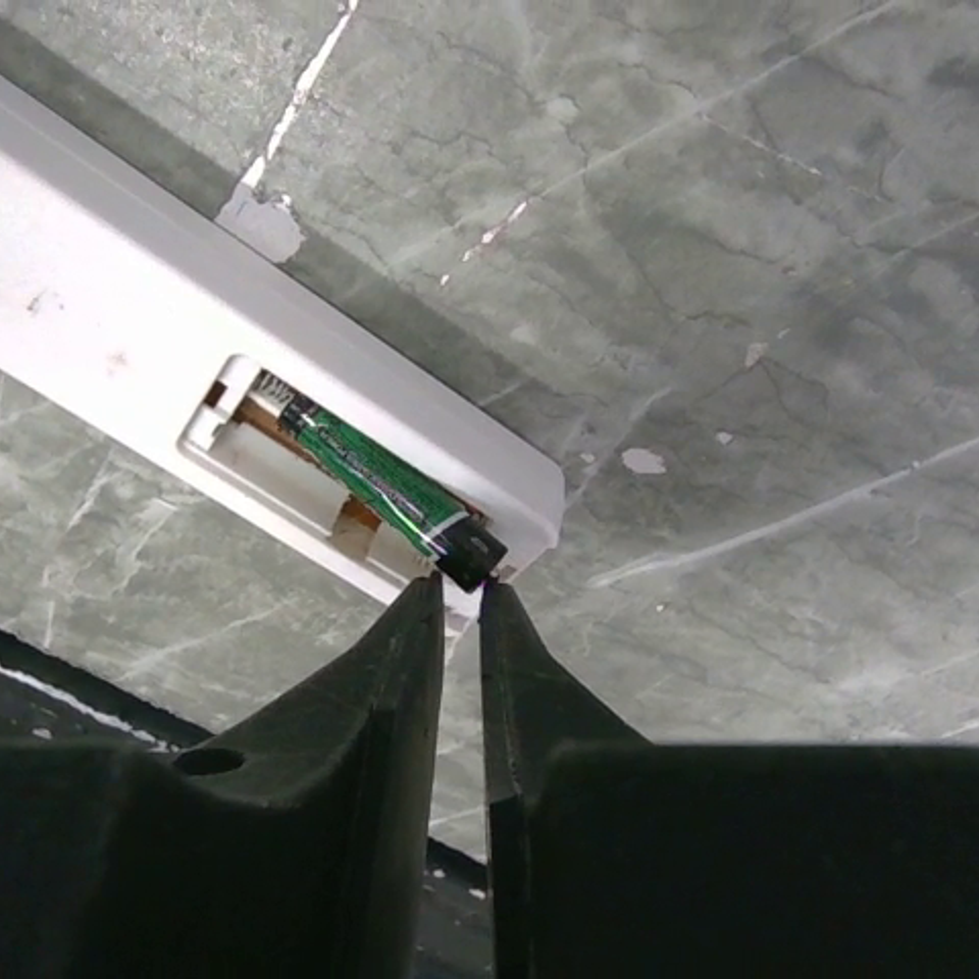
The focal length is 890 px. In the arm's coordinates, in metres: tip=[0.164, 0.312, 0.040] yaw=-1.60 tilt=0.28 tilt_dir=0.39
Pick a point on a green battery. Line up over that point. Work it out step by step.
Green battery: at (368, 482)
Going straight down, the gripper lands at: (482, 489)
Error right in the picture ≈ -0.016 m
Error up in the picture ≈ 0.019 m
Picture right, in the arm's axes = (cos(yaw), sin(yaw)) = (cos(-1.60), sin(-1.60)) = (-0.029, -1.000)
Picture up, in the arm's axes = (-sin(yaw), cos(yaw)) = (1.000, -0.029)
Move = error right × picture right + error up × picture up = -0.016 × (-0.029, -1.000) + 0.019 × (1.000, -0.029) = (0.019, 0.015) m
New position = tip + move = (0.164, 0.312) + (0.019, 0.015) = (0.183, 0.327) m
Length of the move = √(0.019² + 0.015²) = 0.024 m
Lined up to begin with (within 0.02 m)? 0.024 ≥ 0.02, so no
